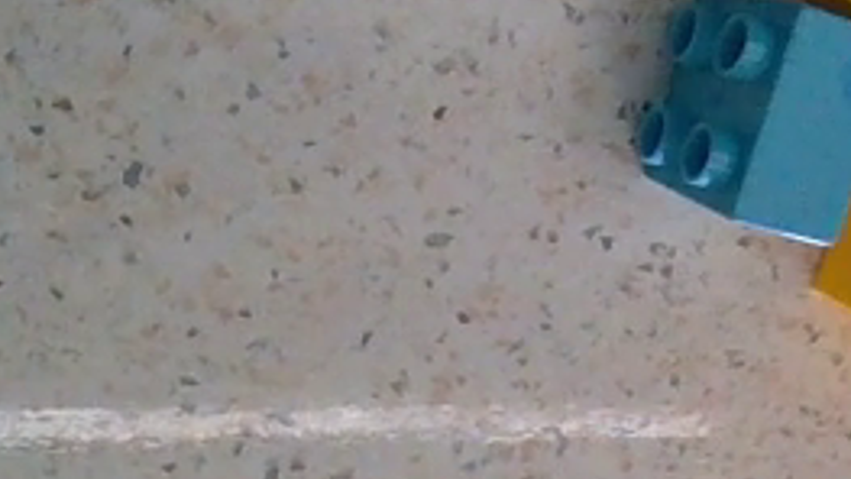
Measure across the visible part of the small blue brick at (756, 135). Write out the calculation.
Physical size ≈ 3.1 cm
Endpoints: (729, 219), (800, 4)
Apparent size = √((800 − 729)² + (219 − 4)²) = 226 px
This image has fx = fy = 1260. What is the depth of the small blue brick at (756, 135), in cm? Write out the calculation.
Distance = focal length × physical size / apparent size = 1260 × 3.1 / 226 = 17.3 cm
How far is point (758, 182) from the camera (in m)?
0.182
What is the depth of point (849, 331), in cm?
23.7
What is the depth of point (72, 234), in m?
0.182
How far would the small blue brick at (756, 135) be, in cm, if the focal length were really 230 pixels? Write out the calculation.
Distance = focal length × physical size / apparent size = 230 × 3.1 / 226 = 3.2 cm
